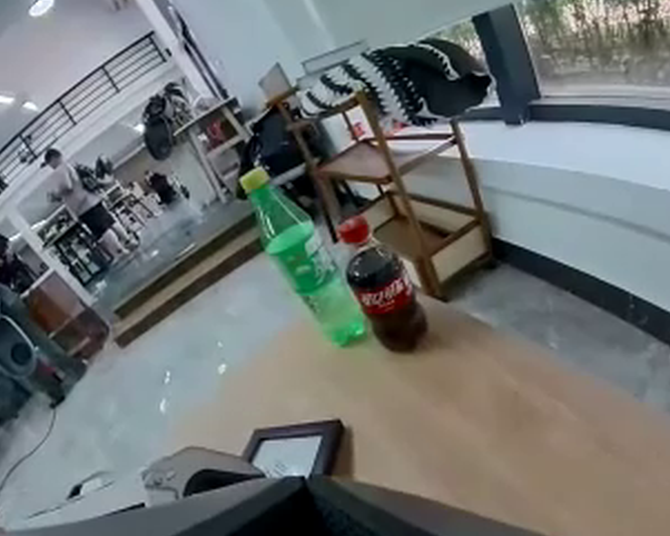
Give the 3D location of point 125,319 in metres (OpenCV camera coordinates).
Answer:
(-1.731, 0.383, 2.473)

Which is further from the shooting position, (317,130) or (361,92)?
(317,130)

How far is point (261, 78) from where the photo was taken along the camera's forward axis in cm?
231.6

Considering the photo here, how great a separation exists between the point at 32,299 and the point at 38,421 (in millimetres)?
1041

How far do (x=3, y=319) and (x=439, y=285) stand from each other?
2.764 m

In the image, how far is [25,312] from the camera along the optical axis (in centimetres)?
189.4

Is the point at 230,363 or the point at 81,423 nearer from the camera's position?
the point at 230,363

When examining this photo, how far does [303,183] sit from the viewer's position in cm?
229.1

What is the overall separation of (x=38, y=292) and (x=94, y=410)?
3.946ft

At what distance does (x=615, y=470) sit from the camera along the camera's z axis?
18.1 cm

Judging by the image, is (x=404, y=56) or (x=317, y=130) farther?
(x=317, y=130)

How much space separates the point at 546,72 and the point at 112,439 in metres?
2.444

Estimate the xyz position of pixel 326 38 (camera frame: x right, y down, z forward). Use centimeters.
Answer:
(-3.3, -120.3, 163.6)

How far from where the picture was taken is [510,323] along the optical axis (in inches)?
37.04

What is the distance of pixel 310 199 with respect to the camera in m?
2.391

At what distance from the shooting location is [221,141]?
294.1cm

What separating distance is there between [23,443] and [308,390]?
10.329 feet

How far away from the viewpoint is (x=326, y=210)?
1899 mm

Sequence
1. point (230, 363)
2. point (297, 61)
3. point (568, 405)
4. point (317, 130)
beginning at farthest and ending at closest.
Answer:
1. point (317, 130)
2. point (297, 61)
3. point (230, 363)
4. point (568, 405)

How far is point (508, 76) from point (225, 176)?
9.071ft

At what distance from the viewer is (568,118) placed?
35.18 inches

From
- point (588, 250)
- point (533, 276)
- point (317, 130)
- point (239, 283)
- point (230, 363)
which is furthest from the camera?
point (239, 283)

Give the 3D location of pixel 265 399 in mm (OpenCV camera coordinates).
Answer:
(-93, 176, 424)
